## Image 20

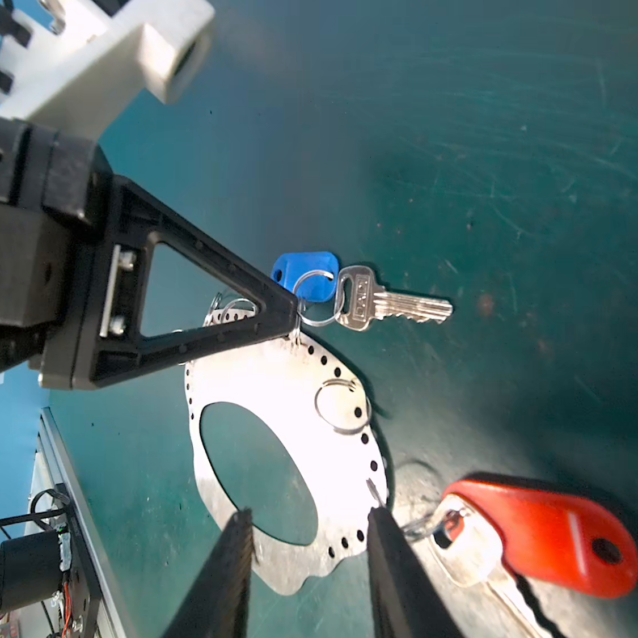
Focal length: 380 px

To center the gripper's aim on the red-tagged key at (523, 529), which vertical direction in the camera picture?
down

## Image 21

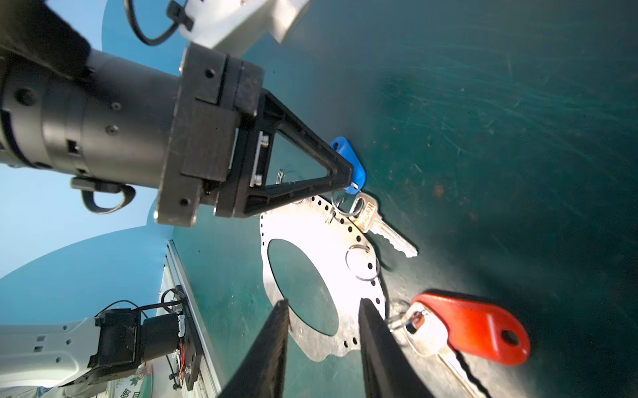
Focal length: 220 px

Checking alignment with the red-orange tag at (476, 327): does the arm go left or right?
right

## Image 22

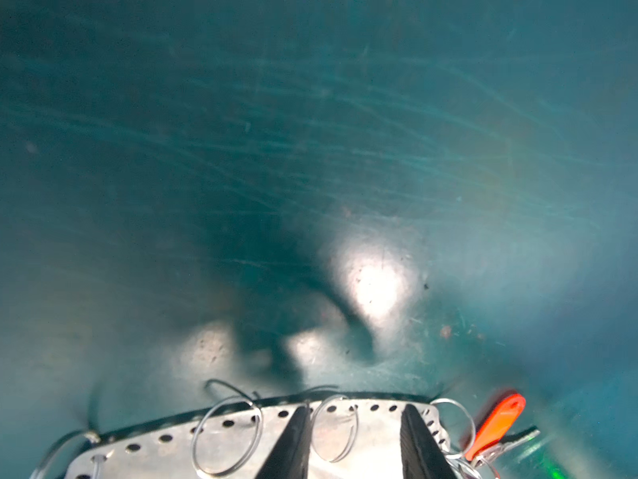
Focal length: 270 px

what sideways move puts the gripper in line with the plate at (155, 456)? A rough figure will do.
left 7 cm

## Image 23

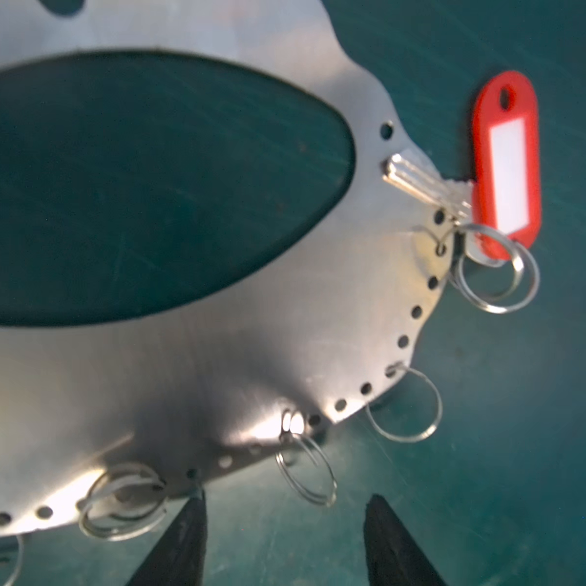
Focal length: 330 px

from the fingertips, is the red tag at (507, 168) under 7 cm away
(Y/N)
N

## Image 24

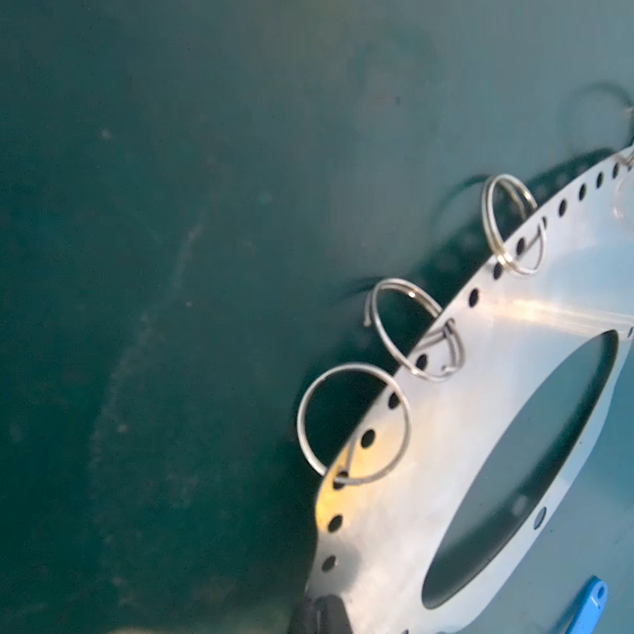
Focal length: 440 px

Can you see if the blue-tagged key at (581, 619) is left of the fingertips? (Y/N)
N

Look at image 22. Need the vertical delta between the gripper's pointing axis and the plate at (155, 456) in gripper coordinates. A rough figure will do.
down 1 cm

